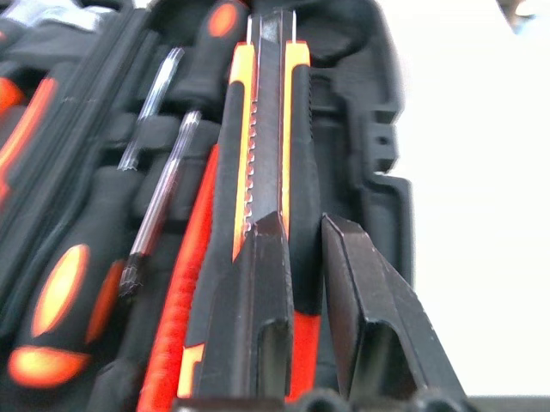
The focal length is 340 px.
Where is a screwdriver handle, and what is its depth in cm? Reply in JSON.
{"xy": [73, 300], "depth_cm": 11.3}
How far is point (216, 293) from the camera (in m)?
0.065
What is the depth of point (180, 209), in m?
0.131
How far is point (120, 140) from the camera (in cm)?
15.2
